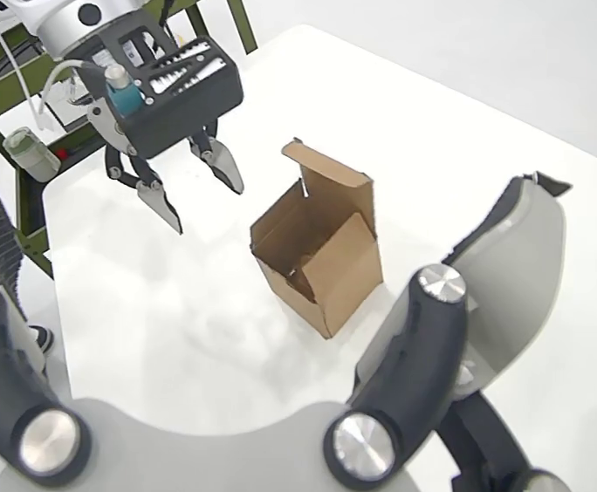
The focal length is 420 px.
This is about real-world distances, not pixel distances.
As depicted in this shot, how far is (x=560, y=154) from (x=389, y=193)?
179 millimetres

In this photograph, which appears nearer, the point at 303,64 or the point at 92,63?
the point at 92,63

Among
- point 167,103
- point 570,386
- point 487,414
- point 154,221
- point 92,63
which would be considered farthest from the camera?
point 154,221

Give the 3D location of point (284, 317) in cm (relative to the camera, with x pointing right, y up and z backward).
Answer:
(-1.6, -7.1, -45.6)

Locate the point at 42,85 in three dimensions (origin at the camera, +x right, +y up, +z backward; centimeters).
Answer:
(-45.2, 27.6, -64.1)

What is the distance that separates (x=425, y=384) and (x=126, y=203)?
61.3 cm

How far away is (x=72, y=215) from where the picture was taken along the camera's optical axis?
0.636 m

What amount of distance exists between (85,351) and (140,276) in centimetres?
10.7

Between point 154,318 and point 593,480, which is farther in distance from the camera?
point 154,318

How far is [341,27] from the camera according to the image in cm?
181.5

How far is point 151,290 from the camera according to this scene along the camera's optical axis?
0.517 meters

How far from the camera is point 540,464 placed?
34.4cm

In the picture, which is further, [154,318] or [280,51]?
[280,51]

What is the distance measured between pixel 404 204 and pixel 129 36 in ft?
1.159

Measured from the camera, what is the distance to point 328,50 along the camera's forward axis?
2.256 feet

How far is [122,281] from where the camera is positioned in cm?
53.6

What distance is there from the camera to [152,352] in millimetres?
472

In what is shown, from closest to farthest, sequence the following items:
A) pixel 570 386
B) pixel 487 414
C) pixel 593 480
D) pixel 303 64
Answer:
1. pixel 487 414
2. pixel 593 480
3. pixel 570 386
4. pixel 303 64

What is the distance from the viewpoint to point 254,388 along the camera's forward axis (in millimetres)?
425

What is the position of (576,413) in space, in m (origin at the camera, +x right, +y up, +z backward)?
(0.200, -0.120, -0.353)

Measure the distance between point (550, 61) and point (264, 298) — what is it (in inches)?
55.36

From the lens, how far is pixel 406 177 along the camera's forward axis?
50.6cm

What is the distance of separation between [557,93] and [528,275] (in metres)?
1.482
